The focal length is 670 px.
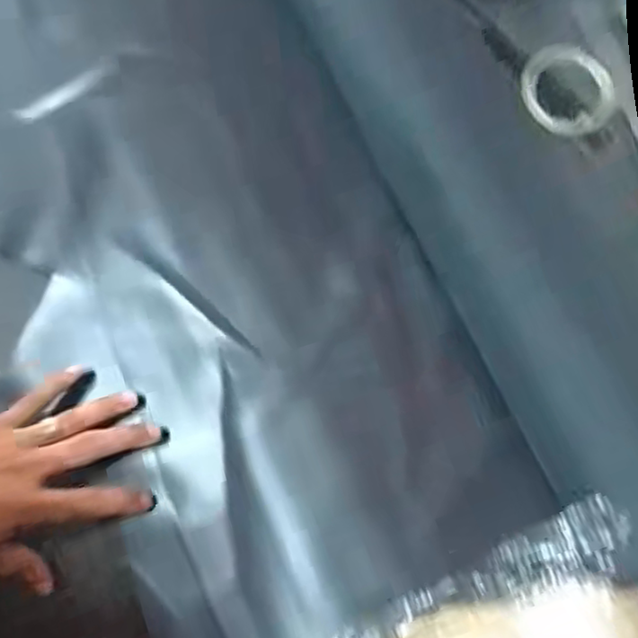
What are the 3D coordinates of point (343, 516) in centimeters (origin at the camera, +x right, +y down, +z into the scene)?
(2.1, 17.1, 57.8)

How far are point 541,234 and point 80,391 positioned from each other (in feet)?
1.452

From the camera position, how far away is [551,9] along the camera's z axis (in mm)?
692

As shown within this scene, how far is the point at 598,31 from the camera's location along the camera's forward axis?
0.694m

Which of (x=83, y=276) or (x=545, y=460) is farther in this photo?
(x=545, y=460)

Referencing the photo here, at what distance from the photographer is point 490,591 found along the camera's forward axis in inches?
19.22

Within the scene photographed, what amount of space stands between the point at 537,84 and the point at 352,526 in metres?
0.461

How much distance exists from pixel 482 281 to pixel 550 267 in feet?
0.209

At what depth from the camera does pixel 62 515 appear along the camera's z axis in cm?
47.0

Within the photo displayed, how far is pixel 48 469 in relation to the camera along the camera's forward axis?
0.472 metres

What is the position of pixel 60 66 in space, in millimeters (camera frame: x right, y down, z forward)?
(-242, -236, 624)

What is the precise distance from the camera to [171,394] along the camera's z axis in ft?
1.821

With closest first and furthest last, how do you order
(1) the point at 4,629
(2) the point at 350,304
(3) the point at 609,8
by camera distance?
(1) the point at 4,629
(2) the point at 350,304
(3) the point at 609,8

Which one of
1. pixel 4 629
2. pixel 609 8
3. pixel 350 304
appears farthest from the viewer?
pixel 609 8

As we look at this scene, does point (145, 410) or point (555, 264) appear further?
point (555, 264)

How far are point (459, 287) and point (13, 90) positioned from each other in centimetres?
46.0

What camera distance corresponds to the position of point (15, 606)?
1.696 ft

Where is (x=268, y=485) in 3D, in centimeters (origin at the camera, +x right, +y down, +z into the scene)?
(-4.3, 14.1, 56.5)

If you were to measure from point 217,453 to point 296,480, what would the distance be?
73 millimetres

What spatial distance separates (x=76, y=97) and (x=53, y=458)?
1.088ft

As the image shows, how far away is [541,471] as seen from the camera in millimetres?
635

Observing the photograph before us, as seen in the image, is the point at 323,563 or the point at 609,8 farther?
the point at 609,8

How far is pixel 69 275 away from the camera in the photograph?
567mm
